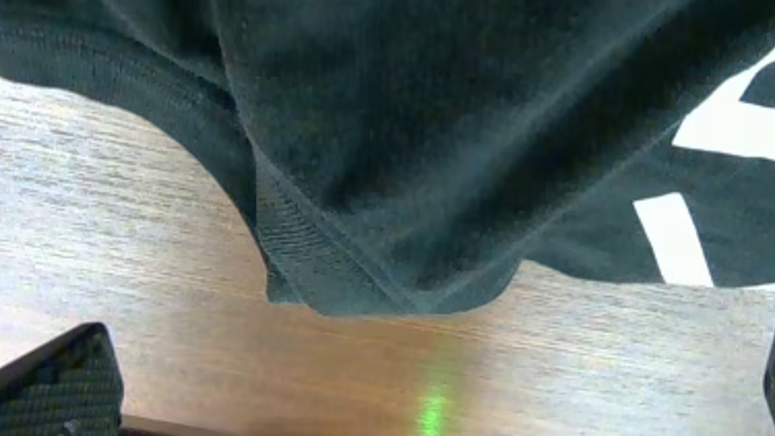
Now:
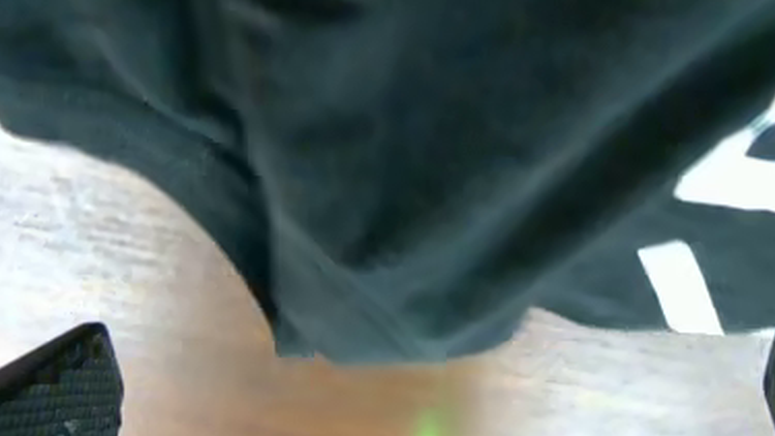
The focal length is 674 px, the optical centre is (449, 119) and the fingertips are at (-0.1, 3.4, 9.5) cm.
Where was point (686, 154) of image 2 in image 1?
[686, 95]
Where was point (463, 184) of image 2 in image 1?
[450, 123]
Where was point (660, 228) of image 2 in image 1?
[655, 176]
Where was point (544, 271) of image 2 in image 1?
[536, 220]
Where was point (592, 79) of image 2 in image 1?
[589, 11]
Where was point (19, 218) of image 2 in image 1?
[19, 172]
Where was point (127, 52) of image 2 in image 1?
out of view
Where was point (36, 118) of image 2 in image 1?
[27, 61]
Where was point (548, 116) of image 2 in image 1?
[542, 51]
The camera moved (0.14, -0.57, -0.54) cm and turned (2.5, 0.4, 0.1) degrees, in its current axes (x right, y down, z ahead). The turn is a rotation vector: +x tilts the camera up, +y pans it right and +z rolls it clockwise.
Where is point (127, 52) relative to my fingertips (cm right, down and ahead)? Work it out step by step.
In image 1: out of view, so can't triangulate
Depth by eye ~ 15.4 cm
Right of the camera = (x - centre x) * depth / focal length = (127 - 449) * 15.4 / 674 = -7.4 cm
Down from the camera = (y - centre y) * depth / focal length = (52 - 119) * 15.4 / 674 = -1.5 cm
Offset = (right, down, depth) - fingertips = (-7.4, -1.5, 15.4) - (-0.1, 3.4, 9.5) = (-7.3, -4.9, 5.9) cm
Between the fingers? no
